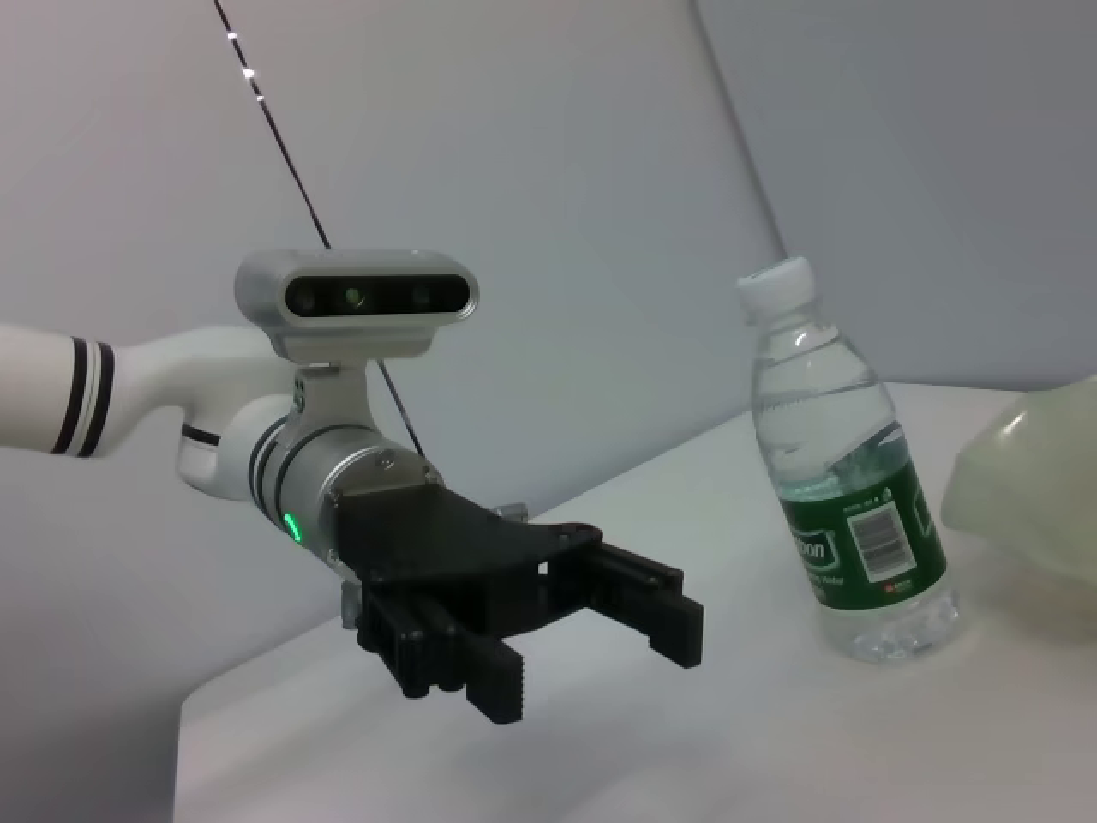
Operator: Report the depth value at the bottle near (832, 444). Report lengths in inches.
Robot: ~17.0 inches
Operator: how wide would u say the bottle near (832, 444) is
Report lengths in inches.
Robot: ~2.3 inches
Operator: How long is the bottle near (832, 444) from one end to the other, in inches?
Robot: ~7.0 inches
